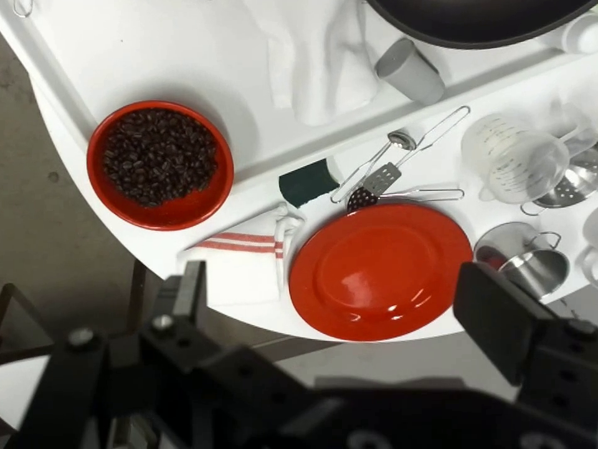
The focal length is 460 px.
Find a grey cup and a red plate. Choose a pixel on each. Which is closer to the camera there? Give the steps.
Grey cup: pixel (410, 71), depth ≈ 46.7 cm
Red plate: pixel (379, 272), depth ≈ 65.5 cm
Compare the depths: 46.7 < 65.5
Answer: grey cup
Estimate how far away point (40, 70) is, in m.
0.49
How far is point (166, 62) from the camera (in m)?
0.51
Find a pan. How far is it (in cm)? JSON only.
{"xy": [478, 18], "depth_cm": 45.7}
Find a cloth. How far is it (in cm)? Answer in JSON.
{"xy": [322, 69], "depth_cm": 47.5}
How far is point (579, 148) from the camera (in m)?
0.51
